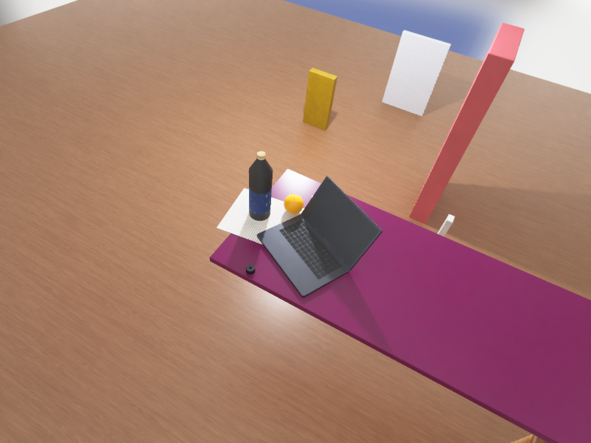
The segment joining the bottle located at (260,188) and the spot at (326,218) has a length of 0.9 ft.
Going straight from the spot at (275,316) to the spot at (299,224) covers 3.0 ft.
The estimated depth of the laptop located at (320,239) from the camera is 4.8 ft.
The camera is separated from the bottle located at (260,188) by 4.5 ft.
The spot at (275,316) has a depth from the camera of 7.3 ft.
